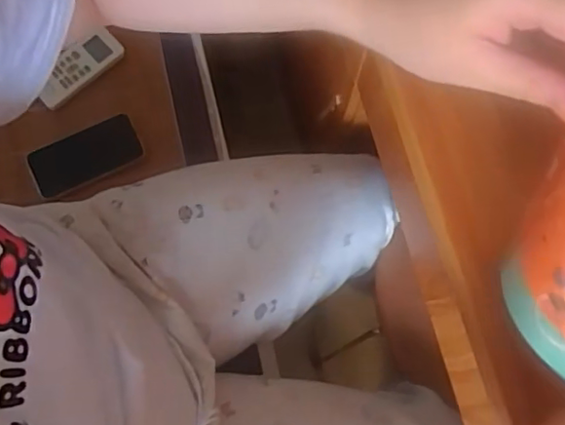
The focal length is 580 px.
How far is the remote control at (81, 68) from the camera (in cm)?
81.0
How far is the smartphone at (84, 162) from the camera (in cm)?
78.1
